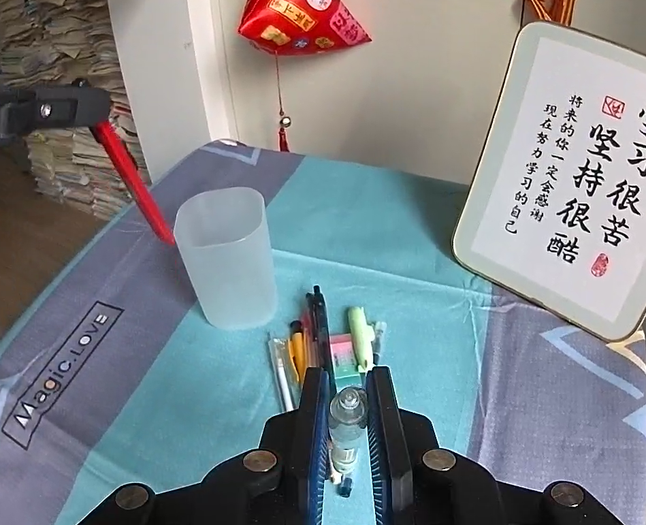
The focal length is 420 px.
Looking through the camera, point (321, 73) is about sixty-eight centimetres away.
Looking through the camera, point (350, 236) is about forty-two centimetres away.
Looking through the camera, point (317, 378) is about eleven centimetres away.
